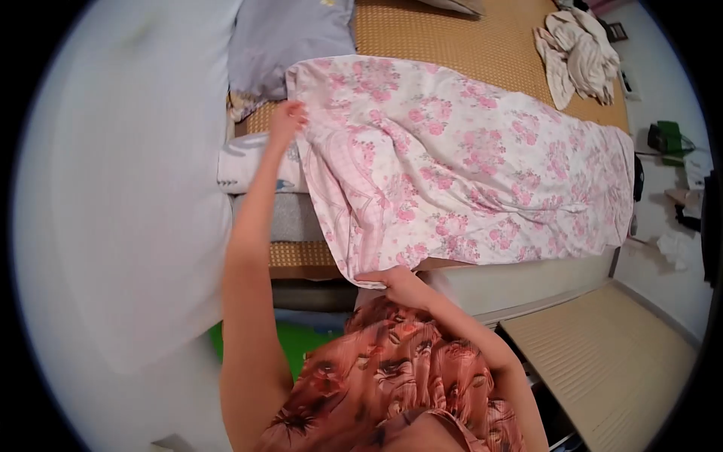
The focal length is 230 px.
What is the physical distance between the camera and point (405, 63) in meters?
0.521

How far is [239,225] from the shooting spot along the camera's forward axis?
0.986 ft

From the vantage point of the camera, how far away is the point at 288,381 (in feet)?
0.651

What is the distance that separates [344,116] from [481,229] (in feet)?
1.771

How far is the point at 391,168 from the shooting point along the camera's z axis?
549mm

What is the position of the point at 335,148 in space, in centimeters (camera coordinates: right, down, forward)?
(-7.2, -17.8, 48.8)

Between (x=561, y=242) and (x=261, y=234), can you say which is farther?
(x=561, y=242)

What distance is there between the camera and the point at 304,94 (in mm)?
527

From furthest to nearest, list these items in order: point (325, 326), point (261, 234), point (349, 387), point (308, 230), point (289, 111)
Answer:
point (325, 326) → point (308, 230) → point (289, 111) → point (261, 234) → point (349, 387)

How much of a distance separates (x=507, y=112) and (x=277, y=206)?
0.713m

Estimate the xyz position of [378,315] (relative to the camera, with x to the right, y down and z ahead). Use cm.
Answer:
(2.2, 17.7, 45.3)

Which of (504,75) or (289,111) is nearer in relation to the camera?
(289,111)

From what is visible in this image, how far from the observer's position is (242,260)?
0.912 feet

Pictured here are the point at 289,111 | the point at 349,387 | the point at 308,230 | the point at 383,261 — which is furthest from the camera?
the point at 308,230

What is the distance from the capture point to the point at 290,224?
1.936ft

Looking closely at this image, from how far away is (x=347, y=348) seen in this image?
10.22 inches

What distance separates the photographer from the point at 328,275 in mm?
724

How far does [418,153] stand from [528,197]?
0.395m

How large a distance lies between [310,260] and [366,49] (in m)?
0.690

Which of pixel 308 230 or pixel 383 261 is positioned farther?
pixel 308 230

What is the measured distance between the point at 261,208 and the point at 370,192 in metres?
0.236

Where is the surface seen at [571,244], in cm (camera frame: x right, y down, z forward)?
(90.0, 7.0, 72.4)

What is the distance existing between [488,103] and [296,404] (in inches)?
29.93
